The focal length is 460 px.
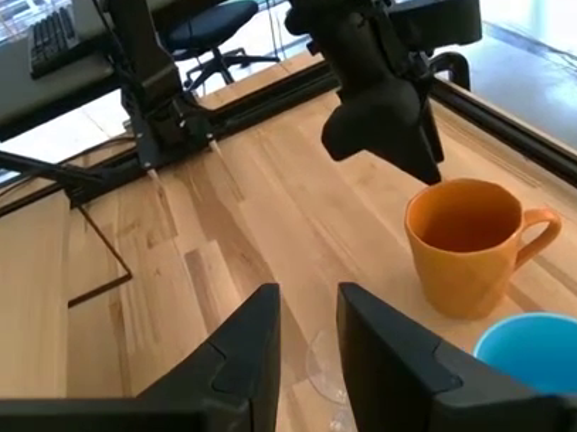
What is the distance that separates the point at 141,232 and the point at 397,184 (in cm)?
34.5

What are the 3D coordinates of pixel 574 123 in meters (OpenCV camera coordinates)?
(1.241, -0.400, 2.048)

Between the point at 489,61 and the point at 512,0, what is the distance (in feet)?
2.443

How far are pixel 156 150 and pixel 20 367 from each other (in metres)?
0.471

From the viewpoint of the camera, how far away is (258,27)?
9.994 feet

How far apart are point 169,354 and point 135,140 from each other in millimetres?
465

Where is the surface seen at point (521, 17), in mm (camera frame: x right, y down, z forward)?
(1380, -1181, 2804)

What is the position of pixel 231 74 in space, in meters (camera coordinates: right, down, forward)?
(-0.339, -0.842, 2.742)

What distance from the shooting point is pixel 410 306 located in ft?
1.418

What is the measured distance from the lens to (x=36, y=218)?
17.43 inches

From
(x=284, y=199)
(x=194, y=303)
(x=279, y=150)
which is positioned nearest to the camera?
(x=194, y=303)

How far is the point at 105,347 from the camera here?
1.611 feet

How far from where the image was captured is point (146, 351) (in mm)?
473

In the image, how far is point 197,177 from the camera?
68.6 cm

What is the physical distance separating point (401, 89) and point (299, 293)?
0.237 metres

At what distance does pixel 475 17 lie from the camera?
1.035ft

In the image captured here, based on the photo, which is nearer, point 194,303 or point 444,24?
point 444,24

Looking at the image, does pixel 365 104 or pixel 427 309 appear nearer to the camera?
pixel 365 104

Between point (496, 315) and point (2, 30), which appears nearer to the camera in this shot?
point (496, 315)

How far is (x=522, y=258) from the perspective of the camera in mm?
406

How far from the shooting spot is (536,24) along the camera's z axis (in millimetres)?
2702

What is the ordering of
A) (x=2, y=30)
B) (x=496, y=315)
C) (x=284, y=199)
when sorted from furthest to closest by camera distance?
(x=2, y=30) > (x=284, y=199) > (x=496, y=315)

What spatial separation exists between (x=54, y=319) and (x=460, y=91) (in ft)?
1.863
